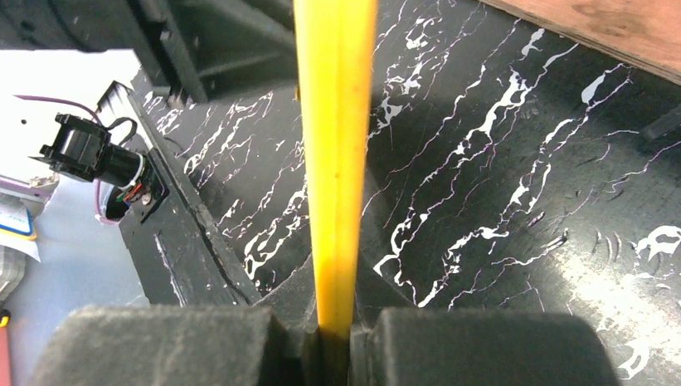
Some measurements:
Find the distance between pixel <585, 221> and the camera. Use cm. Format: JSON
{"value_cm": 25.6}
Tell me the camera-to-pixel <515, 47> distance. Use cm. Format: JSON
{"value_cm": 32.9}
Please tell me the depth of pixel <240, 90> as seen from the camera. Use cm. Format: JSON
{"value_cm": 22.4}
